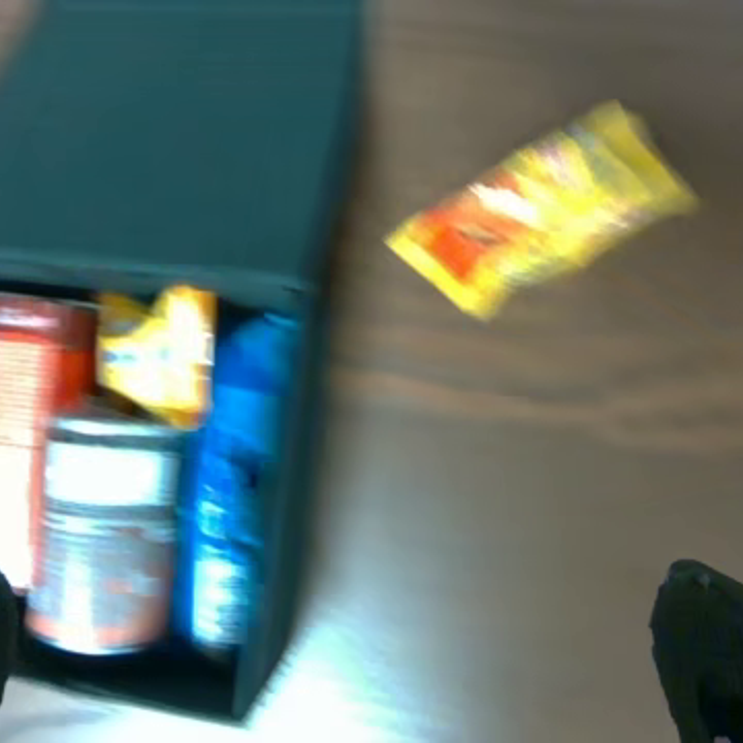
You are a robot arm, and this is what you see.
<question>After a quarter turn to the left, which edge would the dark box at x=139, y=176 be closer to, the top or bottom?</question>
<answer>bottom</answer>
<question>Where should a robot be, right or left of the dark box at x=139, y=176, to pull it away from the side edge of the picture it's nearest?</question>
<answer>right</answer>
